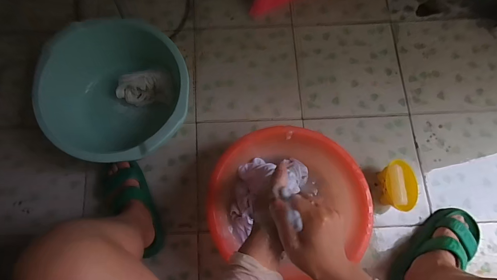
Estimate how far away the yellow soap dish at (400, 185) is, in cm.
69.7
